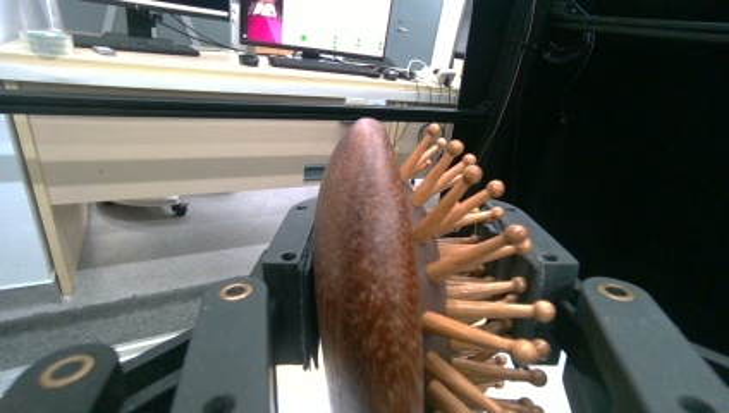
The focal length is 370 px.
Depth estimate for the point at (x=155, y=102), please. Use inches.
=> about 32.0 in
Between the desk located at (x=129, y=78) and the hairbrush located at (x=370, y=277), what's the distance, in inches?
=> about 45.8 in
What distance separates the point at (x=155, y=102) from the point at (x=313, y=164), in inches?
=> about 26.4 in
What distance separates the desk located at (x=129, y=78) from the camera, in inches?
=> about 38.6 in
